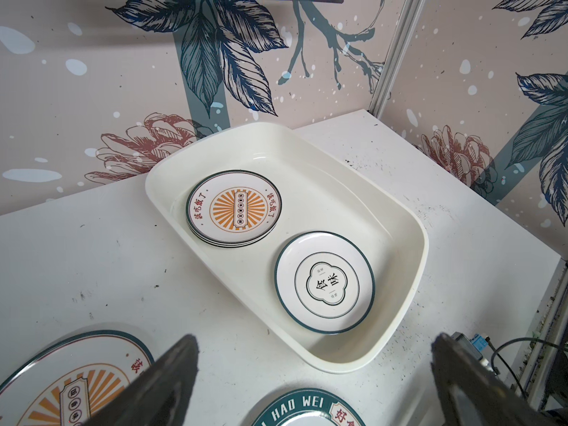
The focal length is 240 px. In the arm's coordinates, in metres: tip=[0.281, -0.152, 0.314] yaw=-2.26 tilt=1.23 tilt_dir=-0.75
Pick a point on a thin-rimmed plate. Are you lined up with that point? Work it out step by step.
Thin-rimmed plate: at (68, 382)
Where the gripper would land if lowered straight down: (275, 419)
Gap right in the image ≈ -0.259 m
Gap up in the image ≈ 0.033 m
Image right, in the arm's axes = (cos(yaw), sin(yaw)) = (cos(-2.26), sin(-2.26)) = (-0.636, -0.772)
Image up, in the arm's axes = (-sin(yaw), cos(yaw)) = (0.772, -0.636)
Move = gap right × image right + gap up × image up = -0.259 × (-0.636, -0.772) + 0.033 × (0.772, -0.636) = (0.190, 0.179) m
Goal = tip + move = (0.281, -0.152) + (0.190, 0.179) = (0.471, 0.027) m
Length of the move = √(0.190² + 0.179²) = 0.261 m
Lined up (within 0.02 m)? 0.261 ≥ 0.02, so no
